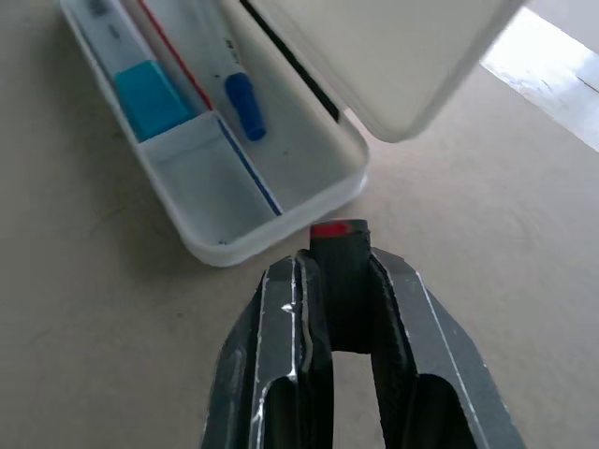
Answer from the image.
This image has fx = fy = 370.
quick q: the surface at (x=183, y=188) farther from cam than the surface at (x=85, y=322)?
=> yes
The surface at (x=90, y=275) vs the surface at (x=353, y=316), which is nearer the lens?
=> the surface at (x=353, y=316)
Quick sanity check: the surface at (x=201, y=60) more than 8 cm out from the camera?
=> yes
